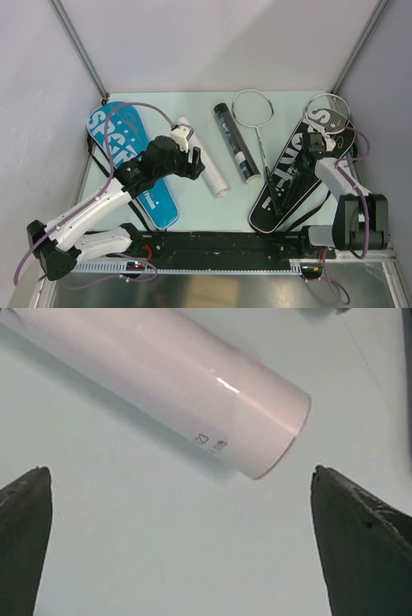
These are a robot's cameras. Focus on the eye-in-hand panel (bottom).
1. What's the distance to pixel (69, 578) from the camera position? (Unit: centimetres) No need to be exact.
34
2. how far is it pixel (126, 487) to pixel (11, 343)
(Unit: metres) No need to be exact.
0.12
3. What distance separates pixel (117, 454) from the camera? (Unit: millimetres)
351
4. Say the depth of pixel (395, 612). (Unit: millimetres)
94
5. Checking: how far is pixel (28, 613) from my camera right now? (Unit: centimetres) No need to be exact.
13
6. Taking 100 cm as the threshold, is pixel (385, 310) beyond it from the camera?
no
